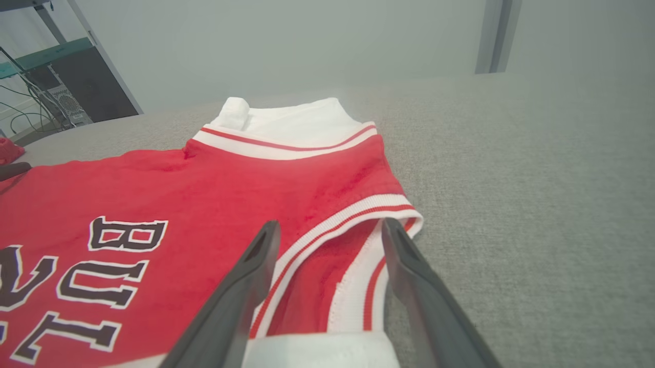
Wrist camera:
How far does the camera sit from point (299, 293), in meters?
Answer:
0.110 m
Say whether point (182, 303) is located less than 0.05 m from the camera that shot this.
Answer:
no
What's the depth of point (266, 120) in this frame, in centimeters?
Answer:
24.9 cm
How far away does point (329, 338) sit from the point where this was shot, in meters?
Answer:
0.088 m
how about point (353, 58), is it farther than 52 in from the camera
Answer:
no
